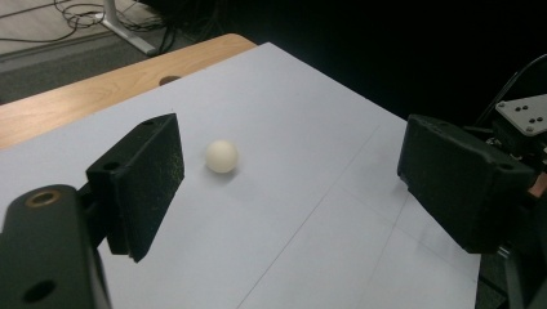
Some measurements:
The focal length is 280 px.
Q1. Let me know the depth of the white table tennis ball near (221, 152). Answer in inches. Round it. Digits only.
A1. 13

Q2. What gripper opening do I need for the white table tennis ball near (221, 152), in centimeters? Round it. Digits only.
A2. 4

